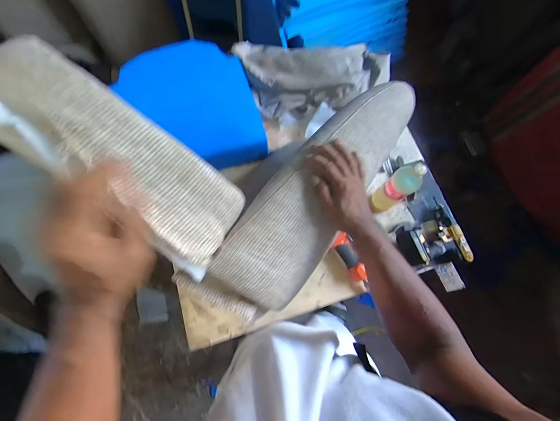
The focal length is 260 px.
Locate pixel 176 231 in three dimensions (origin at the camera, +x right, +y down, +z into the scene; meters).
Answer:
(-0.140, 0.029, 0.356)

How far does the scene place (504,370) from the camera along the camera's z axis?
1.27 meters

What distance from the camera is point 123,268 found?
0.824 ft

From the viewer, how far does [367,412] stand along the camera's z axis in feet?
0.81

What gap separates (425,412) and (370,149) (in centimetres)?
39.9

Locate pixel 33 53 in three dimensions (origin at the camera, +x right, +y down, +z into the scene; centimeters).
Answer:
(-30.3, -19.3, 32.4)

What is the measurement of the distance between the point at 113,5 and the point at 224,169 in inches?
43.42

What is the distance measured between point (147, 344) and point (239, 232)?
3.695 ft

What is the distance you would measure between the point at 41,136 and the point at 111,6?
143.2 cm

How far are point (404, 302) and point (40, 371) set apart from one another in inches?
17.29

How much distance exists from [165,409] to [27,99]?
131.4 centimetres

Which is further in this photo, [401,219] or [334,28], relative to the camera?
[334,28]

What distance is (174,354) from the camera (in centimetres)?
120.1

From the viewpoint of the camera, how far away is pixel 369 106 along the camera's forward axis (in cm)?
50.2

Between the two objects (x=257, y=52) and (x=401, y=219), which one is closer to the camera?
(x=401, y=219)

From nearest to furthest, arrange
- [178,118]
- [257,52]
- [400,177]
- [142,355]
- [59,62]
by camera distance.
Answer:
1. [59,62]
2. [400,177]
3. [178,118]
4. [257,52]
5. [142,355]

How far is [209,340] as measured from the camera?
779 mm

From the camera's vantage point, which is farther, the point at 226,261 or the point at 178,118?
the point at 178,118

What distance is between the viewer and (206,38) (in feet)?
5.00

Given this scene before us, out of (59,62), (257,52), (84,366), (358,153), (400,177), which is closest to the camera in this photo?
(84,366)

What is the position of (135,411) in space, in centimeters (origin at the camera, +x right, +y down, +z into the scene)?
(-61.9, 86.3, 113.0)

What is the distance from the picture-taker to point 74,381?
0.838ft

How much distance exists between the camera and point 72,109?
322 mm
